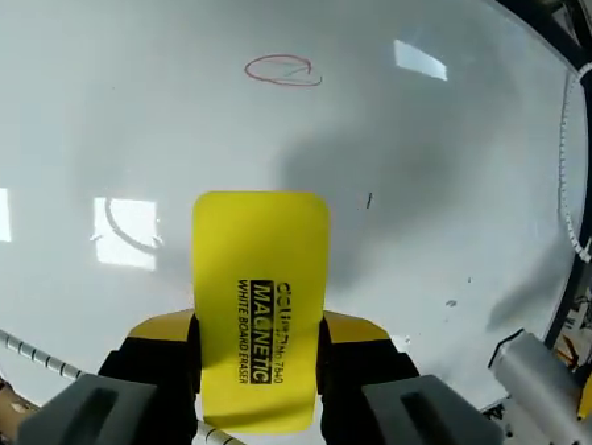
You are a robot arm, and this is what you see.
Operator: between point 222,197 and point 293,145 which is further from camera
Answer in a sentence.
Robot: Point 293,145 is deeper.
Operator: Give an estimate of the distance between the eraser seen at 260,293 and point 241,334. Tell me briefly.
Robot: Estimated: 1.7 centimetres.
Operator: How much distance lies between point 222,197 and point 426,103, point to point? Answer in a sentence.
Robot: I'd say 18.5 centimetres.
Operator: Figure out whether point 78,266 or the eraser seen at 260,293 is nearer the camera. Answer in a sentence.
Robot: The eraser seen at 260,293 sits closer.
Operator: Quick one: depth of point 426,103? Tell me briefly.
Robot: 18.9 centimetres.
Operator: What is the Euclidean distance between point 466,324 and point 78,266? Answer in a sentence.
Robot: They're about 37.7 centimetres apart.
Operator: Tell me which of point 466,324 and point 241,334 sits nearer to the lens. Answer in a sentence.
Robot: Point 241,334 is closest.
